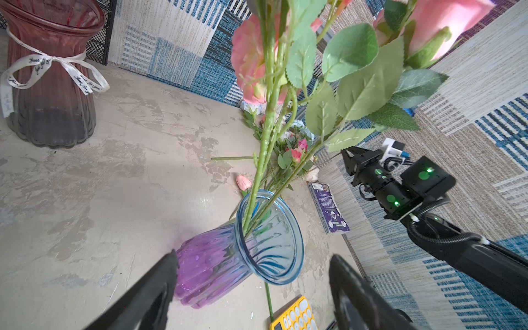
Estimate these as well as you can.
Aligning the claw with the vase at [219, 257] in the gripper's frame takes 42 mm to the left and 123 mm down.
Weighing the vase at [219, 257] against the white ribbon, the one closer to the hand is the vase.
